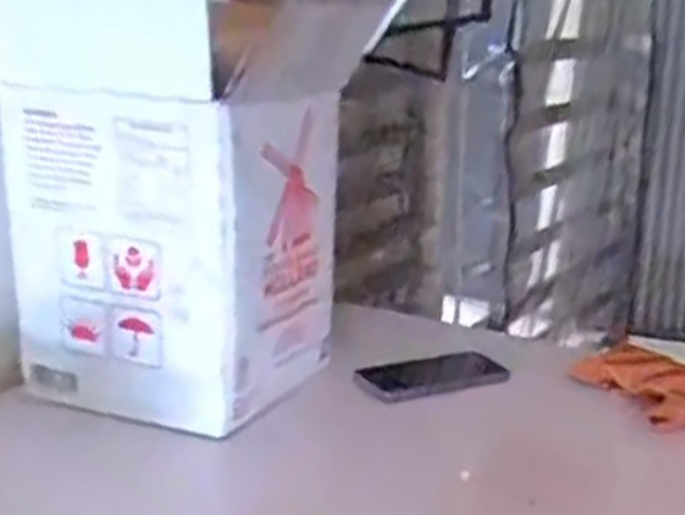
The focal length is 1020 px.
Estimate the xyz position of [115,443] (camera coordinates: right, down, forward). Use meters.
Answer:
(-0.220, 0.181, 1.002)

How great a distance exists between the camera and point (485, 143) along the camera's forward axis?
1230mm

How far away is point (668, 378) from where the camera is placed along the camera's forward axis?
1085 millimetres

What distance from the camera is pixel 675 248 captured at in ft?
9.239

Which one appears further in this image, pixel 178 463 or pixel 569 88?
pixel 569 88

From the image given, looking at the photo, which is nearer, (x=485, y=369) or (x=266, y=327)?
(x=266, y=327)

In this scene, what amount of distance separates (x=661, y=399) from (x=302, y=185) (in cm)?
44.1

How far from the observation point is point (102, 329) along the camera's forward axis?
100.6cm

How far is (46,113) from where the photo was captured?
3.186ft

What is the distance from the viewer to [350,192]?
183.4 cm

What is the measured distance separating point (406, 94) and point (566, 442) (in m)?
0.834

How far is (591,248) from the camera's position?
6.048 feet

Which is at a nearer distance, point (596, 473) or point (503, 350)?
point (596, 473)

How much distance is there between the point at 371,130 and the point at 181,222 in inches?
35.87

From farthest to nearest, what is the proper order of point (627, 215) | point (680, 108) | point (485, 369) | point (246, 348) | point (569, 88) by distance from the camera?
point (680, 108), point (627, 215), point (569, 88), point (485, 369), point (246, 348)

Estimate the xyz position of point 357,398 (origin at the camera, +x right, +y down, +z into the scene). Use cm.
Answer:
(1.6, 15.3, 110.3)

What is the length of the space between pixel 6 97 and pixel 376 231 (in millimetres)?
971

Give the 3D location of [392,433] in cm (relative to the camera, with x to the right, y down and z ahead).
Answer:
(5.4, 19.0, 109.1)

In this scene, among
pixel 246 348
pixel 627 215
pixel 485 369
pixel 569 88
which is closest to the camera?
pixel 246 348

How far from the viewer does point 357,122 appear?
5.880ft

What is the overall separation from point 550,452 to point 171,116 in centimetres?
52.2

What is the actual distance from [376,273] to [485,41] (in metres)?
0.789

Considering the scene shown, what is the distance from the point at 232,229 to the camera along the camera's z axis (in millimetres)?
934
